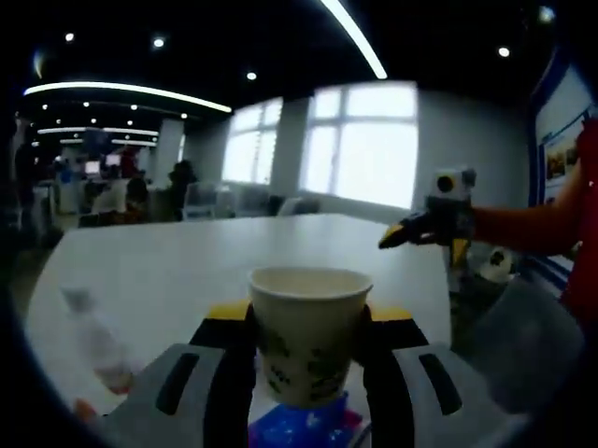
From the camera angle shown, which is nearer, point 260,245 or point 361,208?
point 260,245

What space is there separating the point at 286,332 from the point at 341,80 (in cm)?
335.3

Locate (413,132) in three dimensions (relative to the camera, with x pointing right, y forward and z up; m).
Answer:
(1.335, 2.061, 1.094)

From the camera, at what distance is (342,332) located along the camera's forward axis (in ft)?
0.27

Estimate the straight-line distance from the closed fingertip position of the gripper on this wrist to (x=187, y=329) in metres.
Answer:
0.28

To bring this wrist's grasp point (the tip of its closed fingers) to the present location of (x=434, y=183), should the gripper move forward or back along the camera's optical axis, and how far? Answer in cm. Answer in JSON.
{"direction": "forward", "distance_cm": 13.2}

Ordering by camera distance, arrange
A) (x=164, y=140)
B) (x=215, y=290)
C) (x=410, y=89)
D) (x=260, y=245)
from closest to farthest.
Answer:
(x=215, y=290) < (x=260, y=245) < (x=410, y=89) < (x=164, y=140)

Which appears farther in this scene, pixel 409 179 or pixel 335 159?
pixel 335 159

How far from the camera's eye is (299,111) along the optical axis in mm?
3029

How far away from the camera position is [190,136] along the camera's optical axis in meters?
5.28

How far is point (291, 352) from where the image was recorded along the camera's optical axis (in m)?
0.08

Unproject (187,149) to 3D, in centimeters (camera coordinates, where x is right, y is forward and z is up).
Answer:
(-397.1, 543.1, 230.1)

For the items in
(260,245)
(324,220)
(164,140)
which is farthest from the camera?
(164,140)

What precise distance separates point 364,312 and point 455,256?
189mm

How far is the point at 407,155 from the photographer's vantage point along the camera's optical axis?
7.057 ft

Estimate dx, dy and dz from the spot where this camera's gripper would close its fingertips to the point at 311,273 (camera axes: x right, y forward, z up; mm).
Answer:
(6, 1, 16)

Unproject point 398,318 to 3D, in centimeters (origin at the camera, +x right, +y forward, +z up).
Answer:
(4.6, 8.3, -5.0)

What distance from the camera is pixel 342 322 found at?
0.267 ft

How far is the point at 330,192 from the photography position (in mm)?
2835

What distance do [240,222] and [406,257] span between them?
927 millimetres

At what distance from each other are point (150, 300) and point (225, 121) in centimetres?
510.9

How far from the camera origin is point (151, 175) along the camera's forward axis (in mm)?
4132

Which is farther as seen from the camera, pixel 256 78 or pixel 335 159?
pixel 256 78

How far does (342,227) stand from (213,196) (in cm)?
208.2

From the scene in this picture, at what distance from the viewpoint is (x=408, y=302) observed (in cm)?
44.7

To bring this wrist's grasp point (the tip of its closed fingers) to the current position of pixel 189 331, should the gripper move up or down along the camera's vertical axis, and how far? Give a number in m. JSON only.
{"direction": "down", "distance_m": 0.139}

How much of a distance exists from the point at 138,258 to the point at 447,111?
2977 mm
